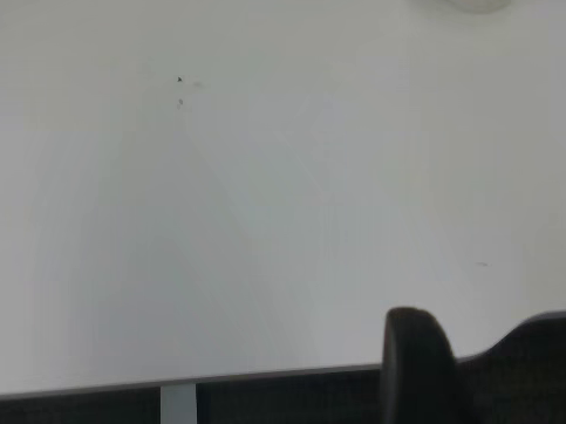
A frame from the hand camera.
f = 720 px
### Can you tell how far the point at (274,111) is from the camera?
It's 55.1 centimeters away.

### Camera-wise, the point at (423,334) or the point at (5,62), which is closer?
The closer one is the point at (423,334).

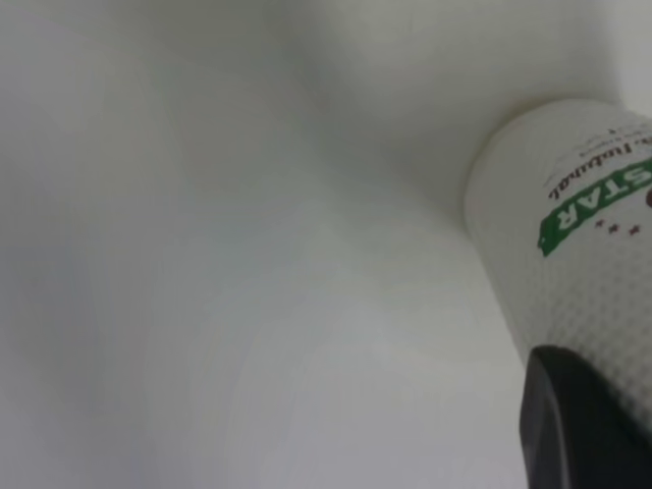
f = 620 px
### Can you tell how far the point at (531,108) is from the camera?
It's 20.8 centimeters away.

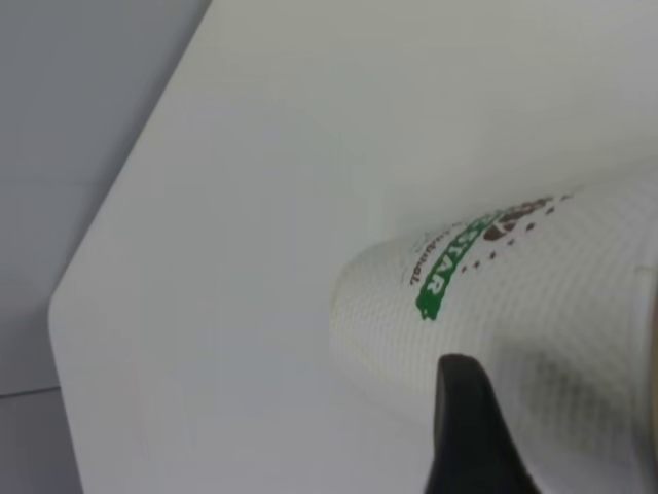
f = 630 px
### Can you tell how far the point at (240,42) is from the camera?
It's 36.9 centimeters away.

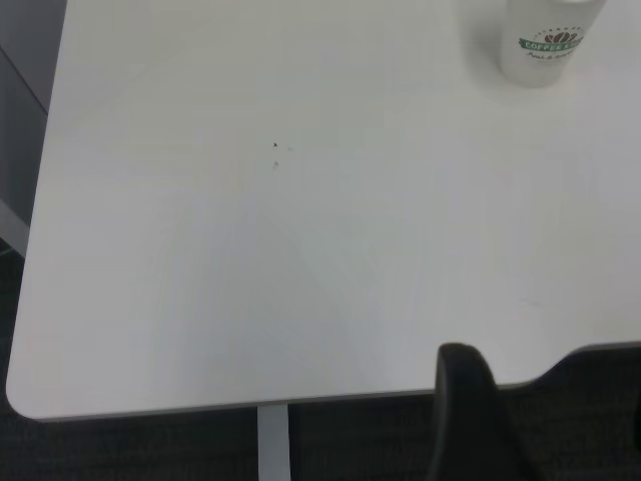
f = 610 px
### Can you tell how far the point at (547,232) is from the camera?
It's 51.6 centimeters away.

